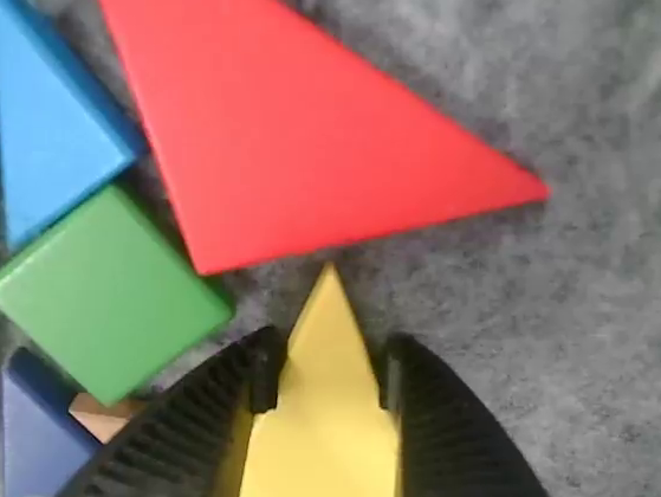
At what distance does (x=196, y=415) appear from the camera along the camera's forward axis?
93 mm

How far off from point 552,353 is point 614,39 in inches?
2.49

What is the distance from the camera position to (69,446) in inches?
4.52

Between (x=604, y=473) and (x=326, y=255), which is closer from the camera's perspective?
(x=326, y=255)

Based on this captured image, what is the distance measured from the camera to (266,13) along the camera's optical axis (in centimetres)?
8.2

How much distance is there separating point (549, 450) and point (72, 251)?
0.11m

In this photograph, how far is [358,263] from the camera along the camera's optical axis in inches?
4.29

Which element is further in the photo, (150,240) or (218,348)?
(218,348)

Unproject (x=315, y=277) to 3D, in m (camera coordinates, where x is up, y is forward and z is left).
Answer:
(-0.006, 0.111, 0.003)

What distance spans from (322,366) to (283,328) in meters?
0.01

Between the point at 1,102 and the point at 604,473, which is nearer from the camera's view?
the point at 1,102

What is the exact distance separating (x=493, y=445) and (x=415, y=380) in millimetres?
20

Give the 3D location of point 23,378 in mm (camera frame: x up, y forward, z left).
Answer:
(-27, 110, 64)

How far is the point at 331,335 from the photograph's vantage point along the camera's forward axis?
4.31 inches

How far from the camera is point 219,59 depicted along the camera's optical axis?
8.4 cm

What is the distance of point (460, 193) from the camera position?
3.66 inches

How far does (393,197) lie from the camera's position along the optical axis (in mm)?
93

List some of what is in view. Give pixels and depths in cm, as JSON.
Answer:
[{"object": "green square", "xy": [103, 290], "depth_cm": 10.2}, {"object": "blue triangle", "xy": [49, 117], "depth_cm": 9.0}, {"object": "yellow triangle", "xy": [321, 450], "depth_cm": 12.2}, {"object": "red triangle", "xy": [290, 130], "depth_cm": 8.8}]
